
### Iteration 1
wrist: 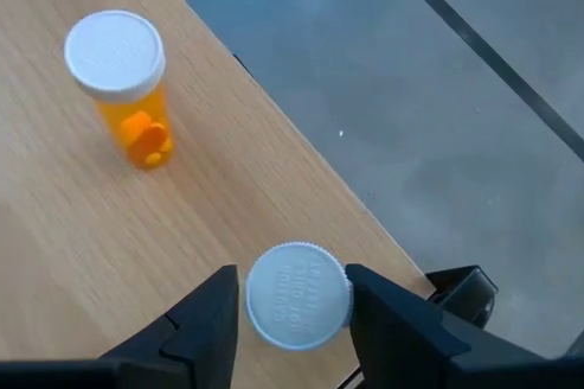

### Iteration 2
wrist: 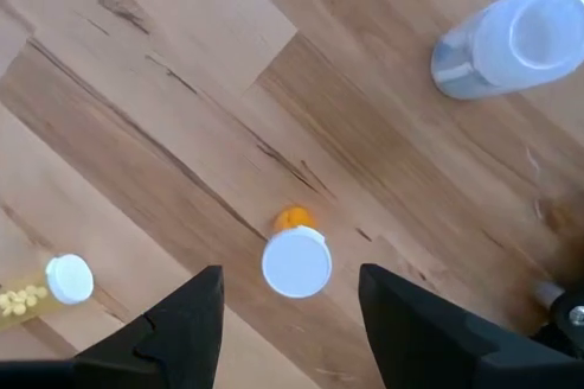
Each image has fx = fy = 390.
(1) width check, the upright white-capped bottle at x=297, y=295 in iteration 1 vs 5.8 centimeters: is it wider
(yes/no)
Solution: no
